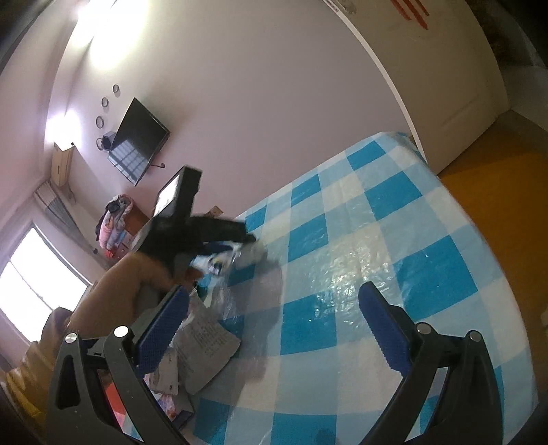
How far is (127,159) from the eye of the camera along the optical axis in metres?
1.407

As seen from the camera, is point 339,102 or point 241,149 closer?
point 339,102

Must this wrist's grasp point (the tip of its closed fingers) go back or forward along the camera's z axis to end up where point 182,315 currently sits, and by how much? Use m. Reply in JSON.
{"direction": "back", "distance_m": 0.031}

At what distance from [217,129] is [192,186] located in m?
1.241

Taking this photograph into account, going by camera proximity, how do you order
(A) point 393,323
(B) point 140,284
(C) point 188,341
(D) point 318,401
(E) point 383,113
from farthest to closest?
(E) point 383,113
(C) point 188,341
(B) point 140,284
(D) point 318,401
(A) point 393,323

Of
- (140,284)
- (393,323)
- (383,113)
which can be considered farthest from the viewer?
(383,113)

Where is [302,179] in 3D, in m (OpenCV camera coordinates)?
(0.048, -0.085, 0.373)

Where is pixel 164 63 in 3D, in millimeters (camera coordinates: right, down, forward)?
(-749, -1100, 940)

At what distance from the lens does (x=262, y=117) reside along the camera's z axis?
1187 mm

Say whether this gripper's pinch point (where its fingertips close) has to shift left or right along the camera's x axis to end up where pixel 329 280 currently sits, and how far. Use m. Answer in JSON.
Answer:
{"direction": "right", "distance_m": 0.050}

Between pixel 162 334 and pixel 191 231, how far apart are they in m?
0.148

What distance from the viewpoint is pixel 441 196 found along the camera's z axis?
15.6 cm

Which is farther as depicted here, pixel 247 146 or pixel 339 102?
pixel 247 146

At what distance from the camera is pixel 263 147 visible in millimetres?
1331

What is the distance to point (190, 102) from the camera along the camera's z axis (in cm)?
115.1

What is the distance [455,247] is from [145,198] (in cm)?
224.3

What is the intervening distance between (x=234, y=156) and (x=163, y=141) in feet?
1.807

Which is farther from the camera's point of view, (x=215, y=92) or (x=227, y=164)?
(x=227, y=164)

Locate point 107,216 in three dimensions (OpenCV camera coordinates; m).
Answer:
(-1.628, -0.102, 1.559)

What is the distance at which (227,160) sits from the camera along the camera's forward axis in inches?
56.37

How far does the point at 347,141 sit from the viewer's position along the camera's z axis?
1.209m

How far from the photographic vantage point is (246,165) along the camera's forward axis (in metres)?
1.441

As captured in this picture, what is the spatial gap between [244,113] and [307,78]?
44.9cm

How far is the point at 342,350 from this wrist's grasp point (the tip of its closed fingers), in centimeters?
7.7

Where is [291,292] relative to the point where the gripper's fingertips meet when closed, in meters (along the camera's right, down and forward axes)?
(0.015, 0.032, 0.086)

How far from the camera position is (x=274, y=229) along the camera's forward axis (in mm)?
326

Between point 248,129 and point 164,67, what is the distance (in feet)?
2.574
